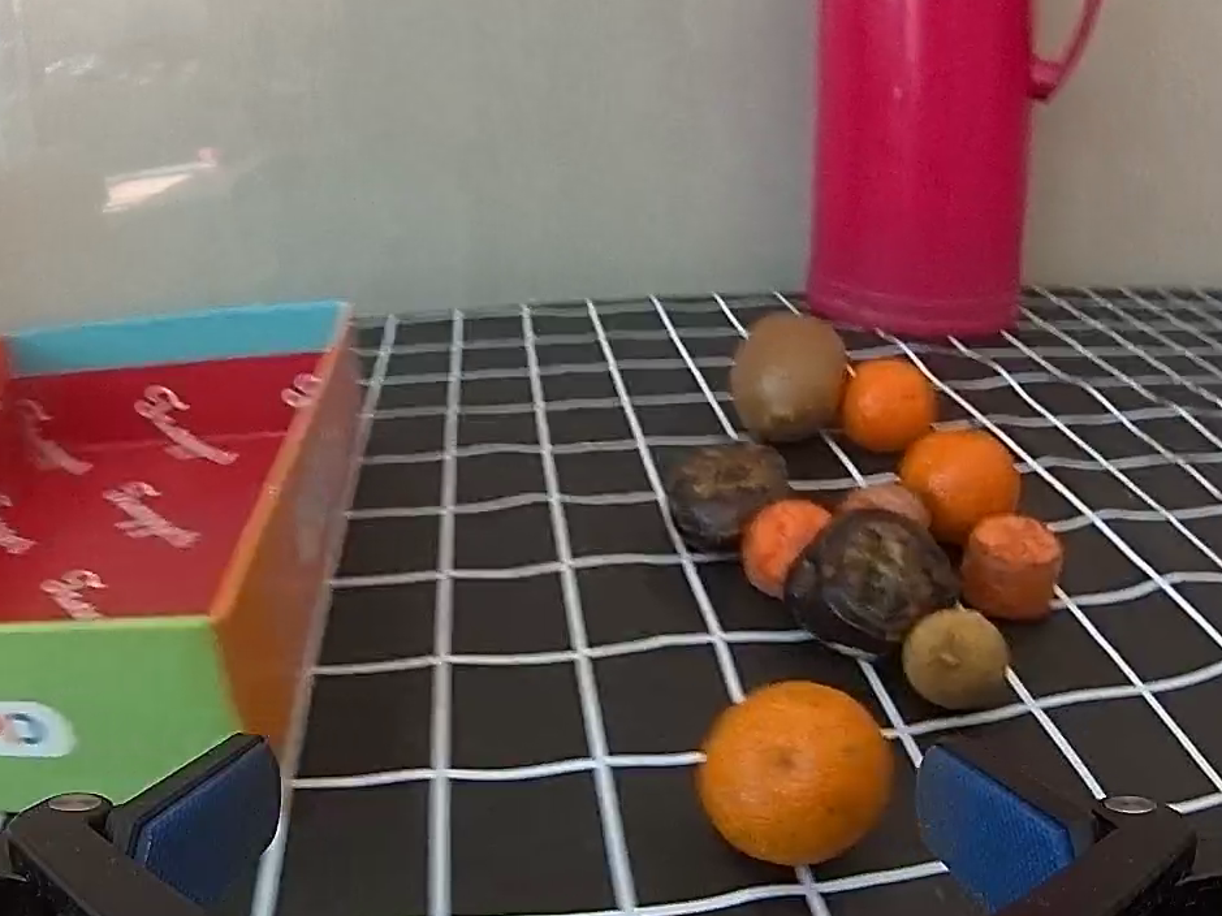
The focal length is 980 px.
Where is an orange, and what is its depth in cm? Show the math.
Position in the image: (794, 777)
Edge pixels: (712, 824), (876, 725)
Span in pixels = sqrt((876 - 712)^2 + (824 - 725)^2) = 192 px
Actual span ≈ 3.9 cm
Distance = focal length * actual span / span in pixels = 980 * 3.9 / 192 = 19.9 cm
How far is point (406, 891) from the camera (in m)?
0.192
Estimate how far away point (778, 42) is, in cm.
55.2
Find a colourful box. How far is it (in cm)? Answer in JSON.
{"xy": [64, 577], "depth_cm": 29.8}
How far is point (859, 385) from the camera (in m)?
0.375
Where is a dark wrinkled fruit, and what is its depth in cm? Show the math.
Position in the image: (866, 583)
Edge pixels: (817, 637), (923, 531)
Span in pixels = sqrt((923 - 817)^2 + (637 - 531)^2) = 150 px
Actual span ≈ 4.2 cm
Distance = focal length * actual span / span in pixels = 980 * 4.2 / 150 = 27.4 cm
